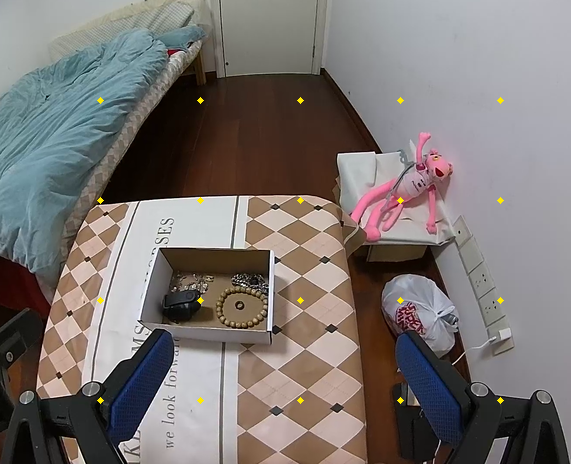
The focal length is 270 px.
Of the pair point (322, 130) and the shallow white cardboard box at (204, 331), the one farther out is point (322, 130).
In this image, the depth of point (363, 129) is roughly 1.47 m.
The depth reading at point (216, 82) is 2.05 m.
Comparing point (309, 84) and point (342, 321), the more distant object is point (309, 84).
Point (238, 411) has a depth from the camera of 0.30 m.
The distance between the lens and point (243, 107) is 1.70 m.
